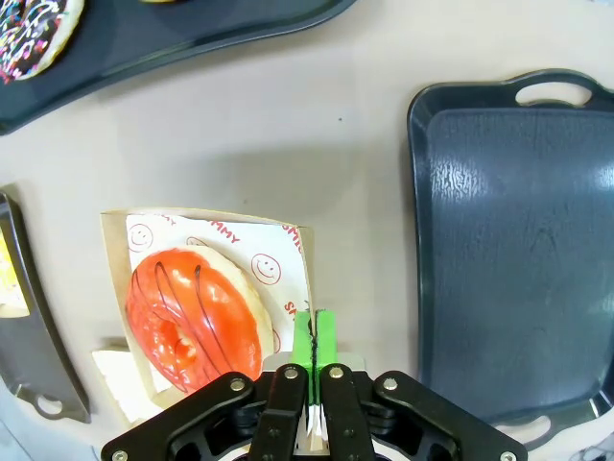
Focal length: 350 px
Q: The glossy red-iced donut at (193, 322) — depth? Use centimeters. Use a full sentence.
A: The glossy red-iced donut at (193, 322) lies at roughly 14.9 centimeters from the camera.
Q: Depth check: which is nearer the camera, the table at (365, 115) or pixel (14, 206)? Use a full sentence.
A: Looking at the table at (365, 115) and pixel (14, 206), the camera sits closer to the table at (365, 115).
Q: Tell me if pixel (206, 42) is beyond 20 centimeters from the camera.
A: yep
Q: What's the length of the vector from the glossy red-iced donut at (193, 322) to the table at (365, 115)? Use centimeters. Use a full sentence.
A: The Euclidean distance from the glossy red-iced donut at (193, 322) to the table at (365, 115) measures 21.4 centimeters.
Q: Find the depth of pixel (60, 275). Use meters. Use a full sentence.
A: Seen from the camera, pixel (60, 275) lies at a depth of 0.376 meters.
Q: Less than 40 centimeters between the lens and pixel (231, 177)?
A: yep
